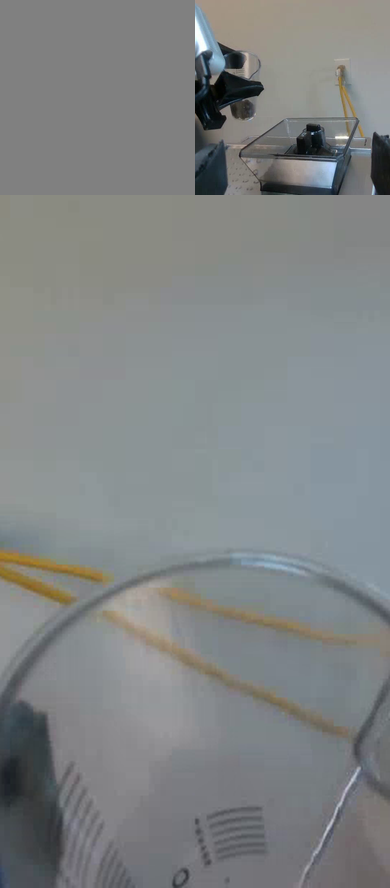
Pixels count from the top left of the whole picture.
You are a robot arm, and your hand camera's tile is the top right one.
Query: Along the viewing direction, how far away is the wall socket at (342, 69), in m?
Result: about 1.118 m
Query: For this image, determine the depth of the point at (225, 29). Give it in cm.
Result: about 128.9 cm
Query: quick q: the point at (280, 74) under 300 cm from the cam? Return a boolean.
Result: true
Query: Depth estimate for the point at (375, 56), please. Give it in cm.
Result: about 107.4 cm
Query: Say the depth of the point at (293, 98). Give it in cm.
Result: about 124.4 cm
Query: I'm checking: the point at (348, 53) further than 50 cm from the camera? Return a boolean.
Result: true
